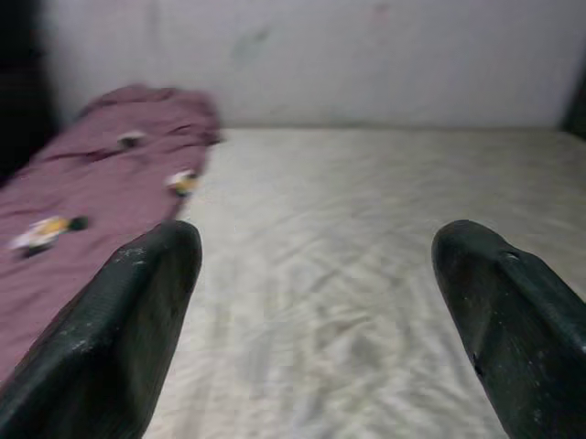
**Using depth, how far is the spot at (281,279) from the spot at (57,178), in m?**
0.64 metres

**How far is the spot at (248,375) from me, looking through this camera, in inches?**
19 inches

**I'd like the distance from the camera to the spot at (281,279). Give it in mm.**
641 millimetres

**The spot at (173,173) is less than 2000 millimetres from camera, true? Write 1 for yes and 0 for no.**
1

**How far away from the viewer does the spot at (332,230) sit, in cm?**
77 centimetres

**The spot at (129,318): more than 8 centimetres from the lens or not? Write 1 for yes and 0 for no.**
0

